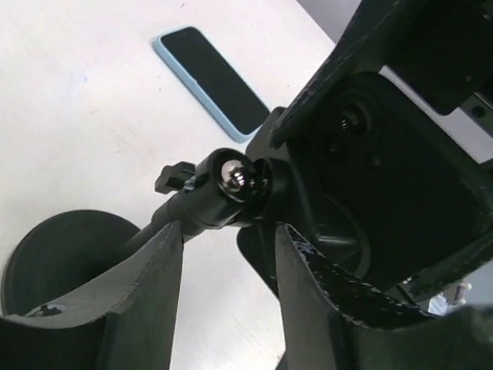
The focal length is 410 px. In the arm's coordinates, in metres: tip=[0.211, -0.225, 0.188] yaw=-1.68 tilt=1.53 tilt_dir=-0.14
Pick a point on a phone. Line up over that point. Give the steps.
Phone: pixel (184, 49)
Spot straight below the gripper: (85, 341)
Error right in the picture: about 0.038 m
Error up in the picture: about 0.315 m
Picture right, in the arm's axes = (cos(yaw), sin(yaw)) = (cos(-1.68), sin(-1.68)) = (-0.109, -0.994)
Picture up, in the arm's axes = (-sin(yaw), cos(yaw)) = (0.994, -0.109)
Move = error right * picture right + error up * picture up = 0.038 * (-0.109, -0.994) + 0.315 * (0.994, -0.109) = (0.309, -0.072) m
Target = tip + move = (0.211, -0.225) + (0.309, -0.072) = (0.520, -0.297) m
Distance to move = sqrt(0.309^2 + (-0.072)^2) = 0.317 m
Lined up before the move (within 0.02 m)? 0.317 >= 0.02, so no
